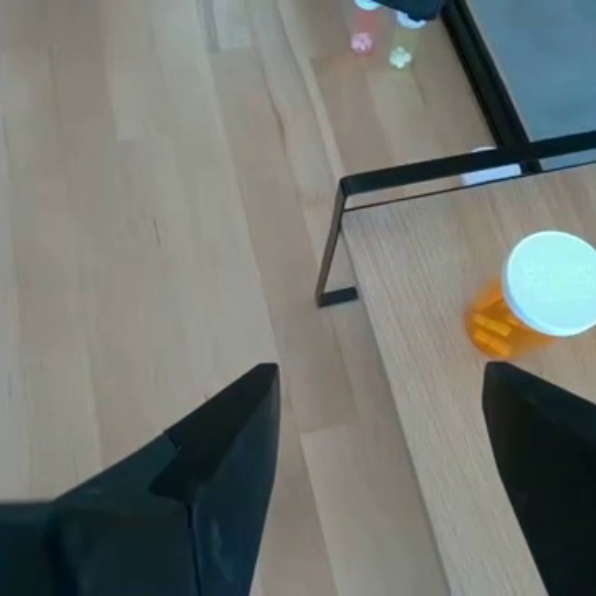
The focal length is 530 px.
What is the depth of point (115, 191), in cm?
45.0
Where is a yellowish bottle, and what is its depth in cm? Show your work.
Pixel: (543, 305)
Edge pixels: (517, 245), (552, 340)
Span in the image = sqrt((552 - 517)^2 + (340 - 245)^2) = 101 px
Actual span ≈ 4.3 cm
Distance from the camera = focal length * actual span / span in the image = 530 * 4.3 / 101 = 22.6 cm
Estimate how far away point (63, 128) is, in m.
0.467
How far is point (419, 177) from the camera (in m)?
0.281
